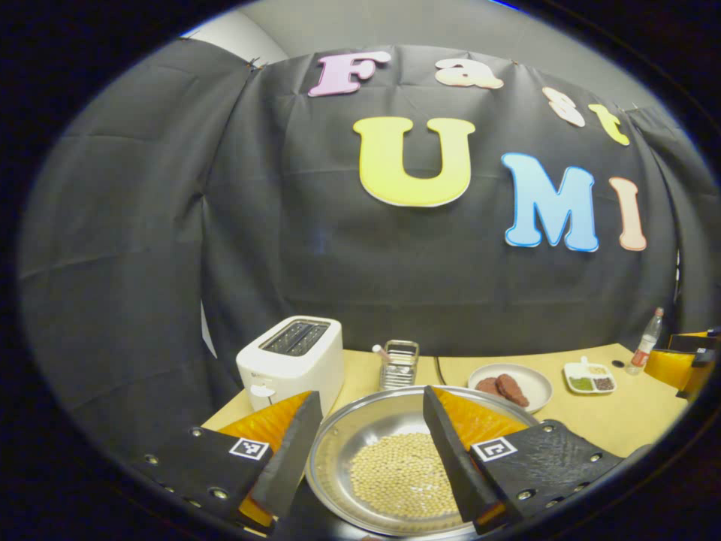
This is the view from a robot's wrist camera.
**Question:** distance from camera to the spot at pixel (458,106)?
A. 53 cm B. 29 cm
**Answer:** A. 53 cm

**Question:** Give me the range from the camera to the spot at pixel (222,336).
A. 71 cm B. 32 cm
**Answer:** A. 71 cm

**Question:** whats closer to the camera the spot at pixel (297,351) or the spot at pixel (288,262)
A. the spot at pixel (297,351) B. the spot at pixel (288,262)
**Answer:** A. the spot at pixel (297,351)

